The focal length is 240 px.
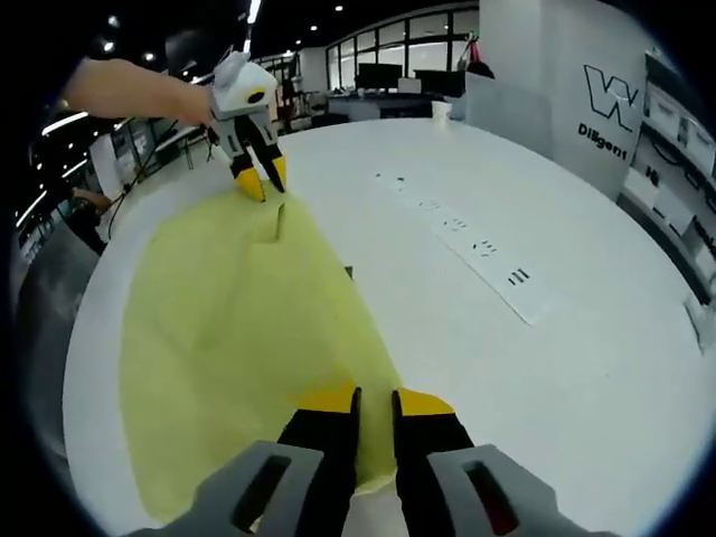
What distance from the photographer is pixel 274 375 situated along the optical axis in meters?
0.122

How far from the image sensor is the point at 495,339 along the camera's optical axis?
0.142 m

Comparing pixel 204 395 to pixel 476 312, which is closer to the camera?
pixel 204 395

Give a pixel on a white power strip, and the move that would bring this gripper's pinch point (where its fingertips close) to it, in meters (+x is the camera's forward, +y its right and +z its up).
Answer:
(470, 248), offset (0.077, 0.081, 0.085)

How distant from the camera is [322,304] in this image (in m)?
0.157

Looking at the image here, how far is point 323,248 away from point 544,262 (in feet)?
0.707

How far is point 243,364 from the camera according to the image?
0.125m

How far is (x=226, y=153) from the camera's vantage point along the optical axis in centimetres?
21.5

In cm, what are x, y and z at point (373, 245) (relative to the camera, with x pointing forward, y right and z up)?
(20.9, 0.2, 3.1)

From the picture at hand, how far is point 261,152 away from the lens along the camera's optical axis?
10.15 inches

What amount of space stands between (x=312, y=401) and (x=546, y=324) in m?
0.172

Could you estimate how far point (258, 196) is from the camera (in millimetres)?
258

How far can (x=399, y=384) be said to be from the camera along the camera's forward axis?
0.395 feet

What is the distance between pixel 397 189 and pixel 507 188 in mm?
182

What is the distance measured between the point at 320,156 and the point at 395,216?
259mm

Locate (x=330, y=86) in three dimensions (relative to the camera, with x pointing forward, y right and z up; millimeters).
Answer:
(4260, -978, 4717)

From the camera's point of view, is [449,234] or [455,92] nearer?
[449,234]

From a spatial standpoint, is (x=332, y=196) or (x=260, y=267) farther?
(x=332, y=196)
